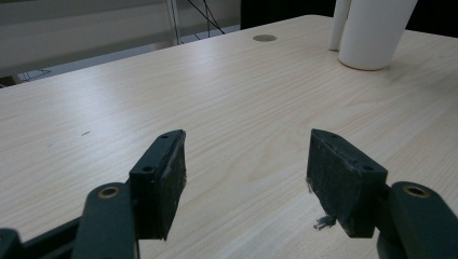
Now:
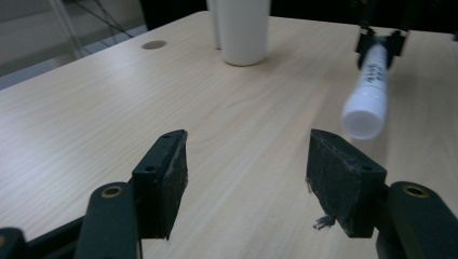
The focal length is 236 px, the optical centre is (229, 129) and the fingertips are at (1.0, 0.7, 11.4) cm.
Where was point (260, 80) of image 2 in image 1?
[384, 86]
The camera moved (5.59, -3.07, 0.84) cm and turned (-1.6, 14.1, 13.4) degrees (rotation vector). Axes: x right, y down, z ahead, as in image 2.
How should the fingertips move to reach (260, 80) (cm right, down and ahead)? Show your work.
Same point in image 1: (384, 86)
Lens distortion: small
Corrected for the turn = (384, 86) rotated by (1.6, -14.1, -13.4) degrees = (300, 59)
Parallax in x = 300 − 260 = 40 px
Pixels from centre = 300 − 229 = 71 px
Depth = (focal length × move right − pixels from centre × move ahead) / parallax = (236 × 5.59 − 71 × 0.84) / 40 = (1319.24 − 59.64) / 40 = 1259.6 / 40 = 31.5 cm
Right of the camera ≈ 4.3 cm
Down from the camera ≈ -6.6 cm
From the fingertips = (right, down, depth) − fingertips = (4.3, -6.6, 31.5) − (1.0, 0.7, 11.4) = (3.3, -7.3, 20.1) cm
Is that point where the fingertips would close? no
